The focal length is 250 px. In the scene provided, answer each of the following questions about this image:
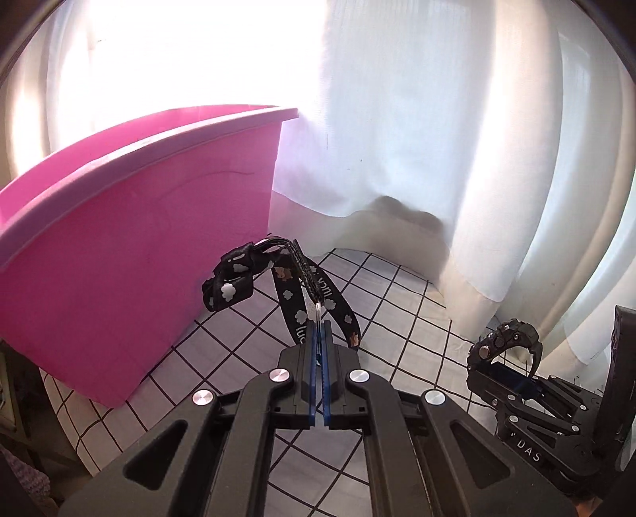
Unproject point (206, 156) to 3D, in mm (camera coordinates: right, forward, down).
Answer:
(-75, 142, -74)

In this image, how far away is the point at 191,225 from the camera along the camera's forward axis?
0.165 meters

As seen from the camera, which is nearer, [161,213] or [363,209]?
[161,213]

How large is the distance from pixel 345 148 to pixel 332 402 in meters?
0.235

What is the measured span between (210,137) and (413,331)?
0.873 ft

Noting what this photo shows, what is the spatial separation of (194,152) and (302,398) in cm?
14.7

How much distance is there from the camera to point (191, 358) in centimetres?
19.7

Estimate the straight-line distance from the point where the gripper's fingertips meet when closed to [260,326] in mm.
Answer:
124

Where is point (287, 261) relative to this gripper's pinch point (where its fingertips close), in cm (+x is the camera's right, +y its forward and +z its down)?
(-1.8, 1.7, -3.7)

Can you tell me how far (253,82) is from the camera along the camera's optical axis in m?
0.265

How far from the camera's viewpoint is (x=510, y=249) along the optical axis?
17.0cm

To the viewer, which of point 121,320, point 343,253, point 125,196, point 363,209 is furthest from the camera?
point 343,253

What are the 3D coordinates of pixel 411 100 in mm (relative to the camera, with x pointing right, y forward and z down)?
(106, 216, -187)

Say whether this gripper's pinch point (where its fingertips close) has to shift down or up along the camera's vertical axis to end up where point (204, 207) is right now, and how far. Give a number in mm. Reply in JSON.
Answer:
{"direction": "up", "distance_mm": 79}

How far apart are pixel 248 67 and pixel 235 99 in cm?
5.5

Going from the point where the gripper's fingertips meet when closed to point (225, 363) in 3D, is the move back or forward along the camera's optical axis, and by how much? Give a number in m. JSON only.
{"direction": "forward", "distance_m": 0.071}

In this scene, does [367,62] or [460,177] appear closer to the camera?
[367,62]

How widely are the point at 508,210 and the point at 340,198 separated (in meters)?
0.183

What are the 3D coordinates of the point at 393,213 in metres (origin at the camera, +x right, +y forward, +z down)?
(0.101, 0.309, -0.069)

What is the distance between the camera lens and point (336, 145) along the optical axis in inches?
9.10

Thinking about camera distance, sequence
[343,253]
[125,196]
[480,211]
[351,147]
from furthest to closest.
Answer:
[343,253], [351,147], [480,211], [125,196]

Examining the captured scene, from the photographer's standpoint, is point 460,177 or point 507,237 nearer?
point 507,237

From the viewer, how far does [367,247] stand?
1.138 ft

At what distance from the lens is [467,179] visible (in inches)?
9.07

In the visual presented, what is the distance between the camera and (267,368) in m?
0.205

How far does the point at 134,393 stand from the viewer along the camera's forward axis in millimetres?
153

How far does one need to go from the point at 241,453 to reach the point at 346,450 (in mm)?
161
